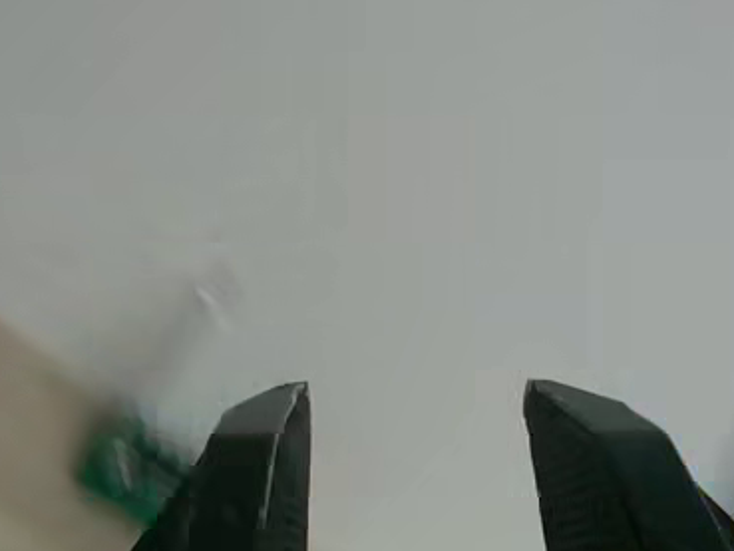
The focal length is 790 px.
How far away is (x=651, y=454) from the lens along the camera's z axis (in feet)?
0.24

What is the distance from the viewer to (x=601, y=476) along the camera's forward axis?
2.88 inches

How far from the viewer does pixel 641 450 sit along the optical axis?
2.91 inches

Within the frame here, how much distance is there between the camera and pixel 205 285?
0.62 m
